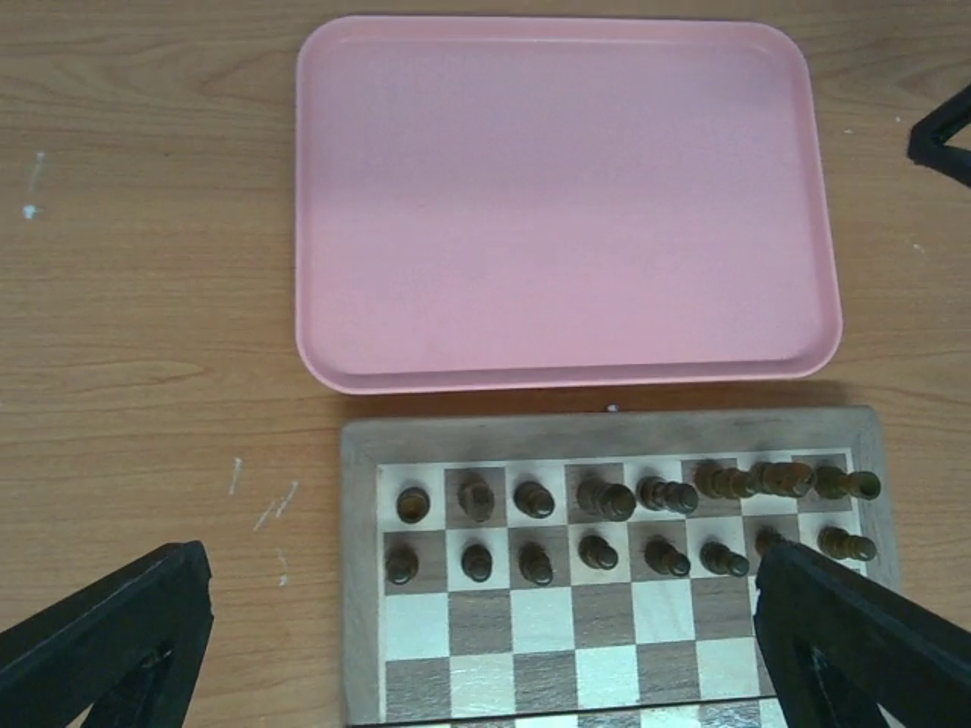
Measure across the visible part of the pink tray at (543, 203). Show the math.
Actual size: about 31.2 cm
Edges: (296, 204), (824, 204)
Size in the image = 824 - 296 = 528 px
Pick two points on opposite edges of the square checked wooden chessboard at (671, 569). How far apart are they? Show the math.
Actual size: about 28.5 cm
Edges: (345, 579), (895, 563)
Size in the image = sqrt((895 - 345)^2 + (579 - 563)^2) = 550 px
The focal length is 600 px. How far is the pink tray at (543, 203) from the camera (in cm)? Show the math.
Depth = focal length * actual size / size in the image = 600 * 31.2 / 528 = 35.5 cm
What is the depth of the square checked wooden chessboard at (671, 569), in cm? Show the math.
Depth = focal length * actual size / size in the image = 600 * 28.5 / 550 = 31.1 cm
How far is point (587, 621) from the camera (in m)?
0.292
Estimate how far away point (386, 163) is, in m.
0.343
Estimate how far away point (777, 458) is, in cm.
31.2
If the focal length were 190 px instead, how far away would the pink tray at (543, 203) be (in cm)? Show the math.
Depth = focal length * actual size / size in the image = 190 * 31.2 / 528 = 11.2 cm
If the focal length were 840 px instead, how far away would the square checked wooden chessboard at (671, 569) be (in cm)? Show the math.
Depth = focal length * actual size / size in the image = 840 * 28.5 / 550 = 43.5 cm
